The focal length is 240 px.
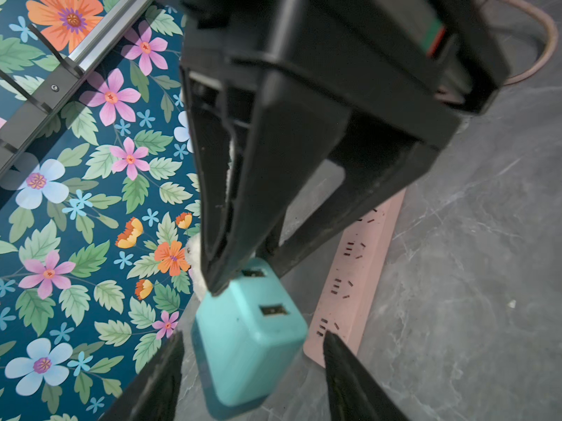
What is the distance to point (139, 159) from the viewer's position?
17.87 inches

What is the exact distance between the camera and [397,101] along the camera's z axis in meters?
0.063

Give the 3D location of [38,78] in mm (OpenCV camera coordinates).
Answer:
(-403, -206, 351)

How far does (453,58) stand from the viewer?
0.231 feet

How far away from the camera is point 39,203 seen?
0.358 m

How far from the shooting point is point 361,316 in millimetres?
244

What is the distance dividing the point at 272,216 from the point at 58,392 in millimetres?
587

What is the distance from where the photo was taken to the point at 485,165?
26.5cm

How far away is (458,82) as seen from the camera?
0.088 m

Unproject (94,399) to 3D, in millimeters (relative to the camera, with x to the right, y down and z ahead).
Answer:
(-356, 339, 411)

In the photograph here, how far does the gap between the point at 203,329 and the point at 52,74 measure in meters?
0.485

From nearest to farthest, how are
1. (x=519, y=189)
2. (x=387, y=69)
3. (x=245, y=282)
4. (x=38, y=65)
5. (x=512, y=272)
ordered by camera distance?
(x=387, y=69), (x=245, y=282), (x=512, y=272), (x=519, y=189), (x=38, y=65)

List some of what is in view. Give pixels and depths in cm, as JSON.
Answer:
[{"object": "pink strip", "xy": [354, 262], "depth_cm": 26.5}]

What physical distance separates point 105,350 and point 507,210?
62.7 cm

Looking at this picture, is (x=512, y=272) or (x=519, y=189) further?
(x=519, y=189)

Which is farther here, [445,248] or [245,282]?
[445,248]

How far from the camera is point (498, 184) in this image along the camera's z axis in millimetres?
247

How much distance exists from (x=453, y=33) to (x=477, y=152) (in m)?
0.267
